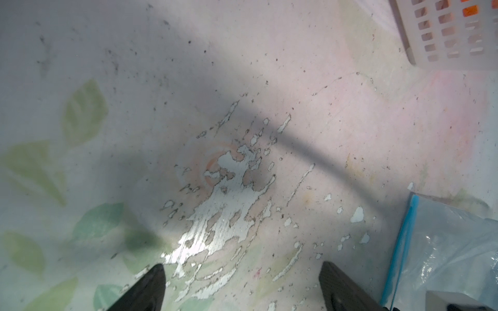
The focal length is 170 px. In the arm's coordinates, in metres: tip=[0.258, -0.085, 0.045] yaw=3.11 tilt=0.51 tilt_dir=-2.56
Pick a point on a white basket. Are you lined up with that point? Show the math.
White basket: at (431, 26)
Going straight down, the gripper lands at: (219, 236)
Offset right in the image ≈ 0.201 m
Offset up in the image ≈ 0.159 m
Image right, in the arm's axes = (cos(yaw), sin(yaw)) = (cos(3.11), sin(3.11)) = (-1.000, 0.032)
Image up, in the arm's axes = (-sin(yaw), cos(yaw)) = (-0.032, -1.000)
Move = offset right × image right + offset up × image up = 0.201 × (-1.000, 0.032) + 0.159 × (-0.032, -1.000) = (-0.206, -0.153) m
New position = tip + move = (0.258, -0.085) + (-0.206, -0.153) = (0.052, -0.238) m
Distance to move = √((-0.206)² + (-0.153)²) = 0.257 m
Lined up (within 0.02 m)? 0.257 ≥ 0.02, so no
